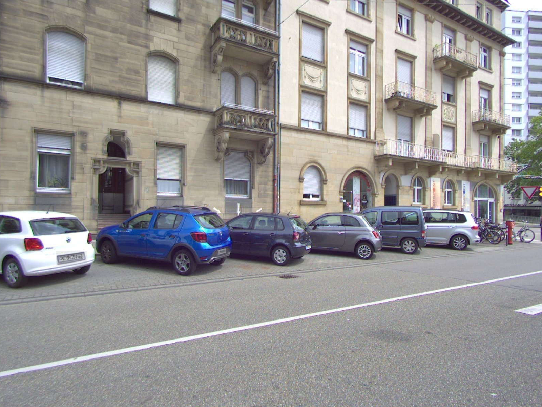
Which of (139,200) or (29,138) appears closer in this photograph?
(29,138)

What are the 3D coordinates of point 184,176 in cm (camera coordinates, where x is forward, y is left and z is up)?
(1432, 376, 111)

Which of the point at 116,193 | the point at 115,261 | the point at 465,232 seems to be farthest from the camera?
the point at 116,193

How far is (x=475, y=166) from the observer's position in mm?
25483

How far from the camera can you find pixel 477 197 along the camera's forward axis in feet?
91.0

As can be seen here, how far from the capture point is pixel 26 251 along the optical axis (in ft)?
20.9

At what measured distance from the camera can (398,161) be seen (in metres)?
22.1

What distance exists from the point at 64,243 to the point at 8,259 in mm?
999

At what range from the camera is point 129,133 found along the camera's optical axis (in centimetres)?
1308

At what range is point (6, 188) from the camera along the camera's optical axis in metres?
11.0

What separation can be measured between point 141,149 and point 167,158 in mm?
1186

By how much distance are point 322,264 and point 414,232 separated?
196 inches

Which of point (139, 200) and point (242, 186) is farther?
point (242, 186)

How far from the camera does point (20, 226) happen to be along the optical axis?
257 inches

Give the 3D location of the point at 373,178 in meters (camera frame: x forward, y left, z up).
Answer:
(20.76, -6.28, 1.48)

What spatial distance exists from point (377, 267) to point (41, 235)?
8.34 m

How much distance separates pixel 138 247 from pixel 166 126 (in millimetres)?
6796

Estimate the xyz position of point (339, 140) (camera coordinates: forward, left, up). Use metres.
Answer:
(19.20, -3.90, 3.44)

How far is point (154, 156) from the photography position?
1375 centimetres

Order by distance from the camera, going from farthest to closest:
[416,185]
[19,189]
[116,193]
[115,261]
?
[416,185], [116,193], [19,189], [115,261]

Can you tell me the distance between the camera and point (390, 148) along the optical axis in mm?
20259

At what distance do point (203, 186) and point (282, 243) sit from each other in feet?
20.3

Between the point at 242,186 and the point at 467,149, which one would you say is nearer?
the point at 242,186
